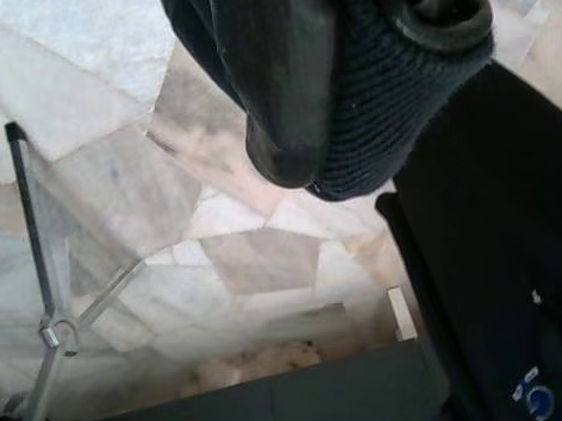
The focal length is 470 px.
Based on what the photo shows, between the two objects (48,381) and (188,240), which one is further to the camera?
(188,240)

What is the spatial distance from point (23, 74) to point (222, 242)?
53.7 centimetres

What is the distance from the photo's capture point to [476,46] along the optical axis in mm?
63

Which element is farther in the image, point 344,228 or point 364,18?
point 344,228

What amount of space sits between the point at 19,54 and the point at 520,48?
874mm

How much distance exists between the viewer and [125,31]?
78.1cm

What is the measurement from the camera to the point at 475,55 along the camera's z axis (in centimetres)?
6.3

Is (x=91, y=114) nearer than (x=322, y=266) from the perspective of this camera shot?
Yes

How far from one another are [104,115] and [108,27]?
0.546ft

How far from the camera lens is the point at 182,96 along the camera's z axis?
0.871 m

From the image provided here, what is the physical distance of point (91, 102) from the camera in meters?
0.860

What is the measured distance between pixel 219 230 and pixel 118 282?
0.810 ft

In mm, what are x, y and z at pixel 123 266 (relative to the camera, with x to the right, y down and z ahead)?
(-377, 137, 1172)

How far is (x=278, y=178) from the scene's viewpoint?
8.8 cm

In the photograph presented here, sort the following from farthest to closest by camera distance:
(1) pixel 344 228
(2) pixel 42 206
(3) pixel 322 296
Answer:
1. (3) pixel 322 296
2. (1) pixel 344 228
3. (2) pixel 42 206

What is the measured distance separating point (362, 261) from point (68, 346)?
0.744m

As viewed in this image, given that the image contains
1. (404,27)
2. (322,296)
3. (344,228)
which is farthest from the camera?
(322,296)

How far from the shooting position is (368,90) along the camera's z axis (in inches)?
2.48

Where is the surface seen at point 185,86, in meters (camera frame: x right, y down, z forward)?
(-0.167, -0.219, 0.858)

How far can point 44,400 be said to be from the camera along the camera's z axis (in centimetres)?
73.5

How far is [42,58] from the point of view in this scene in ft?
2.614

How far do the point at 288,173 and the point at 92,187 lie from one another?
985mm

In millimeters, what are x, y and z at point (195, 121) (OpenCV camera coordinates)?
(-158, -166, 912)
